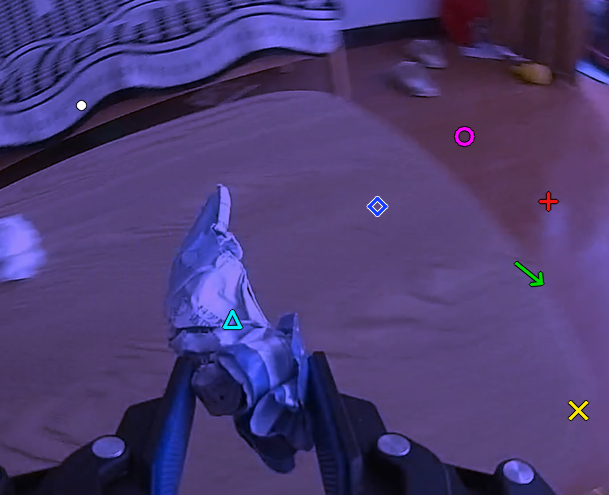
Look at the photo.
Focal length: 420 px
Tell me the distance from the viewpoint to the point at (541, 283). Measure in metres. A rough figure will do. 0.25 m
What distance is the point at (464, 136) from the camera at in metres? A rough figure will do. 1.22 m
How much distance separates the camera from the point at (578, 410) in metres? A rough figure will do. 0.18 m
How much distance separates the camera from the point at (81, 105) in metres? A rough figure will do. 0.96 m
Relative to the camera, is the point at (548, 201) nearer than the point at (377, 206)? no
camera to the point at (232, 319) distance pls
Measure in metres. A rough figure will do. 0.13 m
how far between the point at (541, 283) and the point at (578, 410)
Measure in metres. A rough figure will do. 0.09 m
